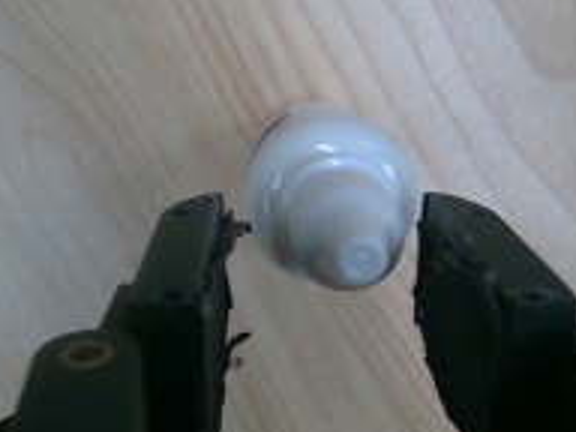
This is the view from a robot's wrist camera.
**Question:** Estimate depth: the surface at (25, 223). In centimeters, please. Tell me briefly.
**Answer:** From the viewpoint of this photo, the surface at (25, 223) is 16.2 cm away.

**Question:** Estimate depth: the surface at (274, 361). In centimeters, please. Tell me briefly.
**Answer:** From the viewpoint of this photo, the surface at (274, 361) is 17.3 cm away.

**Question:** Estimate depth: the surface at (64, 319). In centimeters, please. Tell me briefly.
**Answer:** From the viewpoint of this photo, the surface at (64, 319) is 16.8 cm away.

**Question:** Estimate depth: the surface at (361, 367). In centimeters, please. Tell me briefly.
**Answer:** From the viewpoint of this photo, the surface at (361, 367) is 17.4 cm away.

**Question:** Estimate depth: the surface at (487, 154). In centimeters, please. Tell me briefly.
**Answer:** From the viewpoint of this photo, the surface at (487, 154) is 16.1 cm away.

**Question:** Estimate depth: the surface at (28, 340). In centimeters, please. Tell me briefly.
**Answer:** From the viewpoint of this photo, the surface at (28, 340) is 16.9 cm away.

